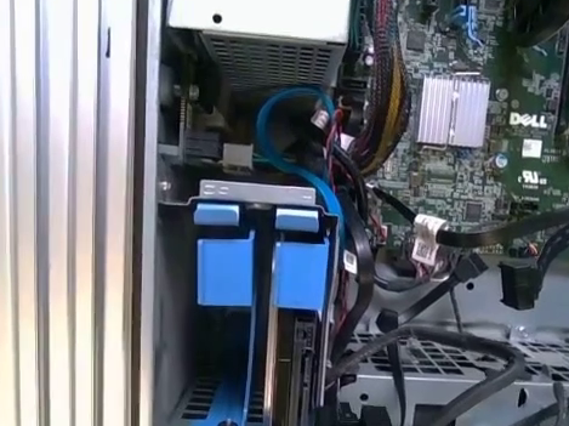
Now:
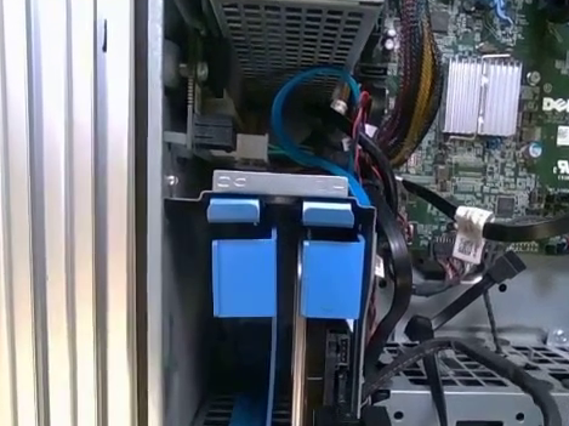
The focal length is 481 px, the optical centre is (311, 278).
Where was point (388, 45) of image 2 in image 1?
[368, 61]
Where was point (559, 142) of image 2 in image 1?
[524, 154]
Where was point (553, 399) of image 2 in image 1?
[505, 388]
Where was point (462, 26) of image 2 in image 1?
[438, 44]
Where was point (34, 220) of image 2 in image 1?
[39, 211]
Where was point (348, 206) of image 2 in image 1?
[315, 214]
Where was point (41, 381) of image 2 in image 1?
[43, 360]
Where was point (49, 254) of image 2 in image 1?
[52, 243]
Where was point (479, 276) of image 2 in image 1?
[447, 274]
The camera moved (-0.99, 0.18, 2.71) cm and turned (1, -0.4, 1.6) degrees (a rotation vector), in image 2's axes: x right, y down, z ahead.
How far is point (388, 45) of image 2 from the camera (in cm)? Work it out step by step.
Match in image 1: (368, 61)
Lens distortion: small
With the camera's turn undone = (368, 61) rotated by (-1, 0.4, -1.6) degrees = (365, 69)
Shift in y = 69 - 45 = 24 px
Pixels from centre = 69 - 278 = -209 px
Depth = (focal length * move down - pixels from centre * move ahead) / shift = (481 * 0.18 - (-209) * 2.71) / 24 = (86.58 - (-566.39)) / 24 = 652.97 / 24 = 27.2 cm
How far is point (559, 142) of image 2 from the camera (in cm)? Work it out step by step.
Match in image 1: (524, 154)
Lens distortion: small
With the camera's turn undone = (524, 154) rotated by (-1, 0.4, -1.6) degrees = (524, 157)
Shift in x = 524 - 559 = -35 px
Pixels from centre = 524 - 311 = 213 px
Depth = (focal length * move right - pixels from centre * move ahead) / shift = (481 * (-0.99) - 213 * 2.71) / (-35) = (-476.19 - 577.23) / (-35) = -1053.42 / (-35) = 30.1 cm
